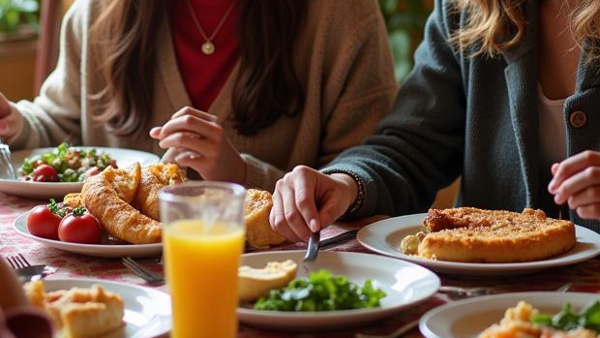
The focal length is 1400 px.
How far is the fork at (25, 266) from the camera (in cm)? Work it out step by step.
Endpoints: (5, 257), (46, 275)
Real span ≈ 5.4 cm
Span in the image = √((46 − 5)² + (275 − 257)²) = 45 px
Distance = focal length × real span / span in the image = 1400 × 5.4 / 45 = 168.0 cm
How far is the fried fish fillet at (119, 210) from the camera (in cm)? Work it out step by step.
Endpoints: (83, 183), (160, 243)
Real span ≈ 12.6 cm
Span in the image = √((160 − 83)² + (243 − 183)²) = 98 px
Distance = focal length × real span / span in the image = 1400 × 12.6 / 98 = 180.0 cm
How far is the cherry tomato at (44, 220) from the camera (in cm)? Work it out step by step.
Endpoints: (25, 222), (61, 222)
Real span ≈ 4.6 cm
Span in the image = 61 − 25 = 36 px
Distance = focal length × real span / span in the image = 1400 × 4.6 / 36 = 178.9 cm
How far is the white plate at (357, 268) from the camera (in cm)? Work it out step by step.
Endpoints: (240, 306), (420, 304)
Real span ≈ 20.5 cm
Span in the image = √((420 − 240)² + (306 − 304)²) = 180 px
Distance = focal length × real span / span in the image = 1400 × 20.5 / 180 = 159.4 cm
